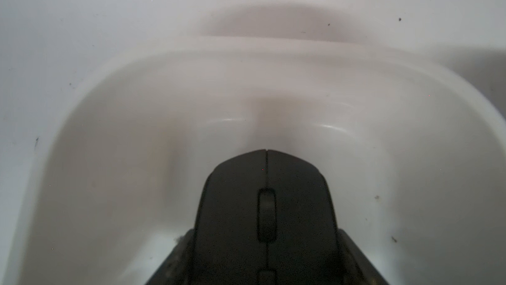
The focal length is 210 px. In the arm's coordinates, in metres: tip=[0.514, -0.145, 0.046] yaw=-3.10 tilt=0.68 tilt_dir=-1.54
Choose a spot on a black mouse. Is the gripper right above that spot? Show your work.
Black mouse: pixel (266, 196)
Where the gripper would land: (264, 238)
Error right in the picture ≈ 0.001 m
Error up in the picture ≈ 0.019 m
Picture right, in the arm's axes = (cos(yaw), sin(yaw)) = (cos(-3.10), sin(-3.10)) = (-0.999, -0.042)
Picture up, in the arm's axes = (-sin(yaw), cos(yaw)) = (0.042, -0.999)
Move = error right × picture right + error up × picture up = 0.001 × (-0.999, -0.042) + 0.019 × (0.042, -0.999) = (0.000, -0.019) m
Target = tip + move = (0.514, -0.145) + (0.000, -0.019) = (0.514, -0.164) m
Length of the move = √(0.000² + (-0.019)²) = 0.019 m
Lined up (within 0.02 m)? 0.019 < 0.02, so yes
